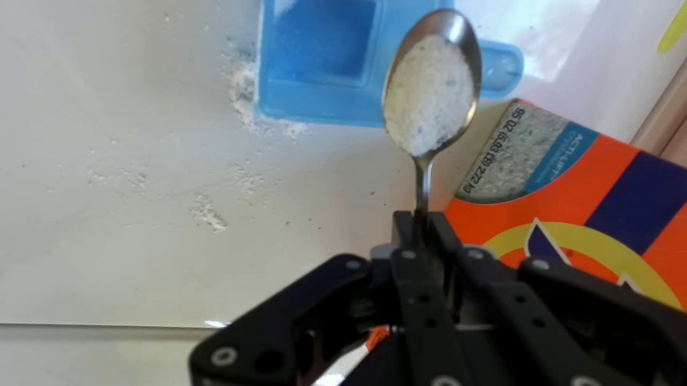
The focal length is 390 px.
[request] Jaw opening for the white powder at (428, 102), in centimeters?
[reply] 3.4 cm
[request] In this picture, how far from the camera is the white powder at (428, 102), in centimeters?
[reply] 15.4 cm
